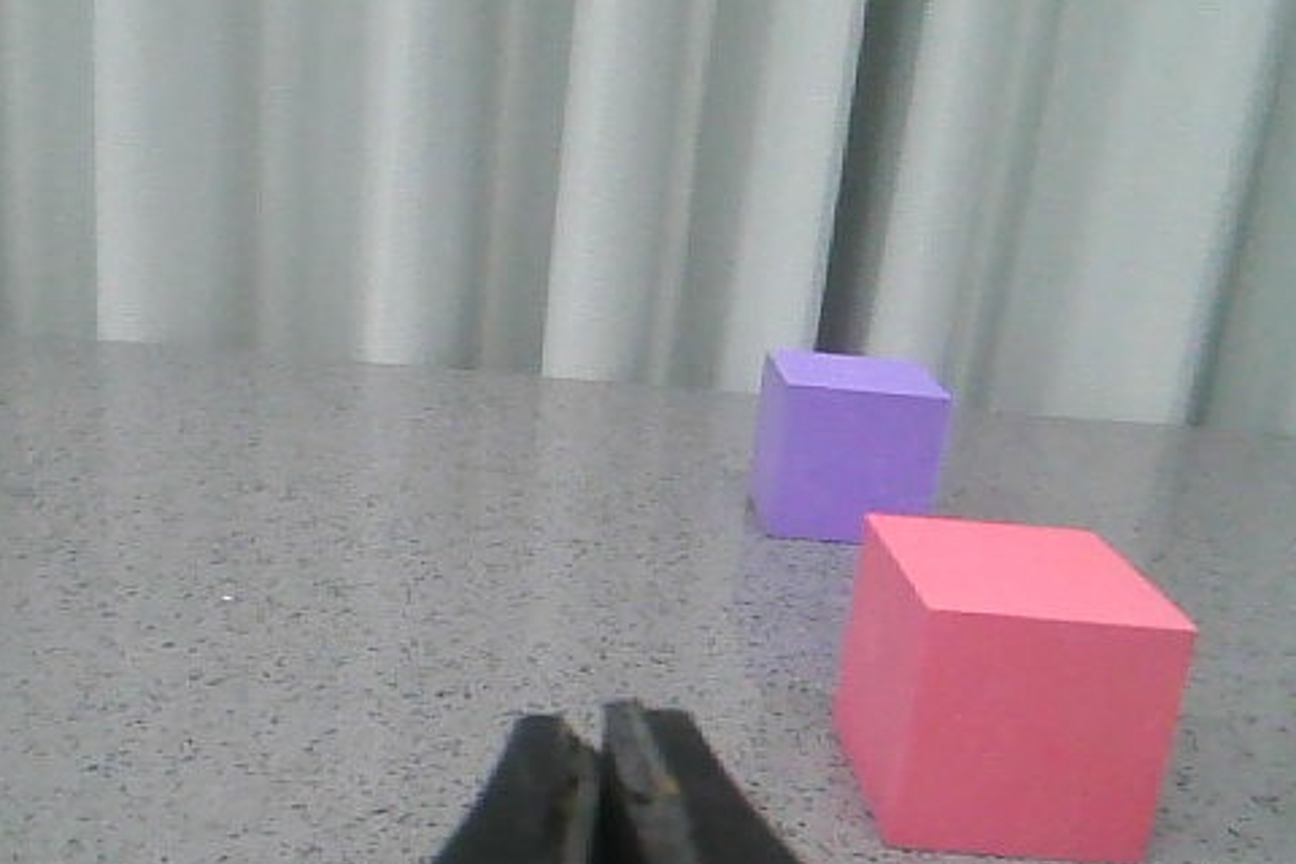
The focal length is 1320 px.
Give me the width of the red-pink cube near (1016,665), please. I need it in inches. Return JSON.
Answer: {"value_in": 3.2}
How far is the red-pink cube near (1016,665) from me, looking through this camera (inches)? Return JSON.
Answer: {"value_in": 11.4}
